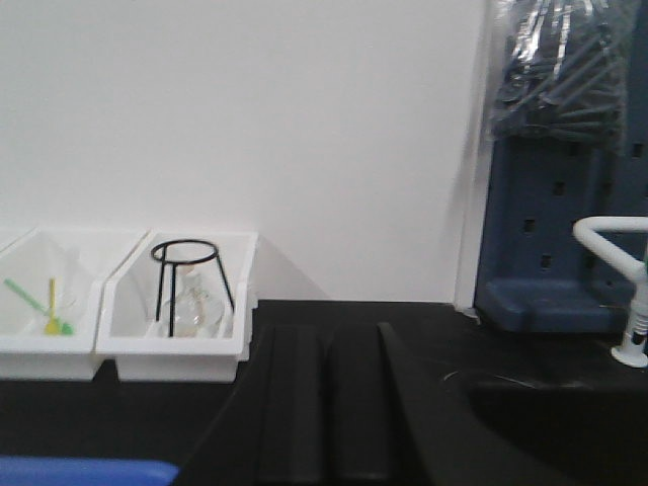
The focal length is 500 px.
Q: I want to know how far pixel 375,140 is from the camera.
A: 716 mm
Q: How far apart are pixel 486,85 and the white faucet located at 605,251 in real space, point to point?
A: 285 mm
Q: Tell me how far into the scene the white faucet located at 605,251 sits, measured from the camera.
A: 520 mm
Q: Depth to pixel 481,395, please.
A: 594 mm
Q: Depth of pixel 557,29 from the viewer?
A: 616 mm
